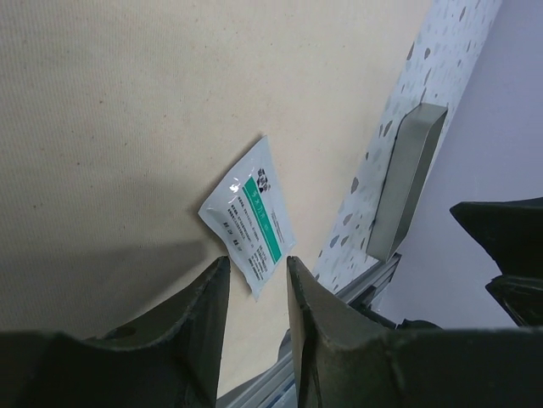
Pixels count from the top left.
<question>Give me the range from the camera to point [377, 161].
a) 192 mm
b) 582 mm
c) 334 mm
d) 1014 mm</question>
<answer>c)</answer>
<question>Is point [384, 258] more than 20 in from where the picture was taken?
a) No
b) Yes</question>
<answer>a)</answer>
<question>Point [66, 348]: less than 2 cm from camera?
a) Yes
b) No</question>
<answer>b)</answer>
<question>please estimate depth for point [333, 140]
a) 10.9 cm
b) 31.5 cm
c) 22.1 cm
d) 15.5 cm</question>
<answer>c)</answer>
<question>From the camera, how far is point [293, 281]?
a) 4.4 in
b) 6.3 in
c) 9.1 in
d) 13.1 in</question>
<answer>a)</answer>
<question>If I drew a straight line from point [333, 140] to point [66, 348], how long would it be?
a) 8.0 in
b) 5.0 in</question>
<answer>a)</answer>
